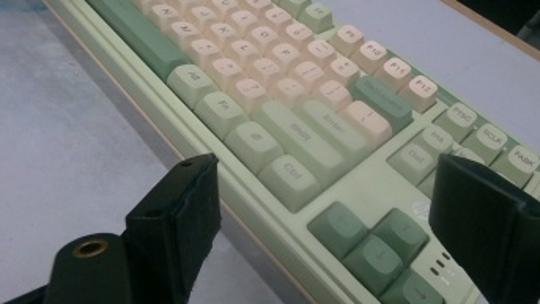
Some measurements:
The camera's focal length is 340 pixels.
Input: how wide is the Ctrl key @ (285, 178), more than 1.1 cm?
A: Yes
B: No
Output: A: Yes
Input: Which is further off, the keyboard or the Ctrl key @ (285, 178)?
A: the Ctrl key
B: the keyboard
Output: B: the keyboard
